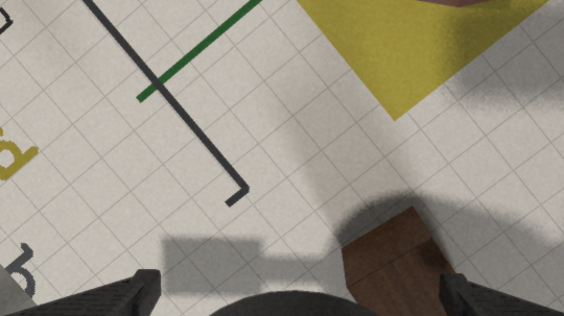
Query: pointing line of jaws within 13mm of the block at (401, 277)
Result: No
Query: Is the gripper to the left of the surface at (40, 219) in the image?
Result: No
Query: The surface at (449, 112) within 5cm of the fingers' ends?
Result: No
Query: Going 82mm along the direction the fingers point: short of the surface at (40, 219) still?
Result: No
